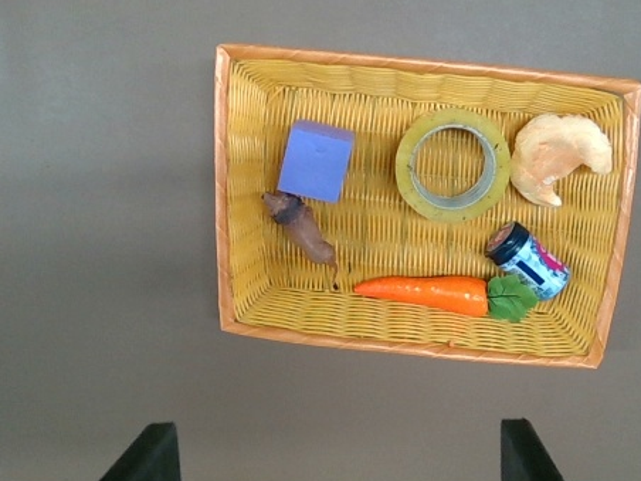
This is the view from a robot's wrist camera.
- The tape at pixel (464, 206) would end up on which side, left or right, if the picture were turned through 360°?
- Right.
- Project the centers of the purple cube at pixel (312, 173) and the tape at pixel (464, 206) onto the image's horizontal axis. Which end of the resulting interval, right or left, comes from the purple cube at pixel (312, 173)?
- Left.
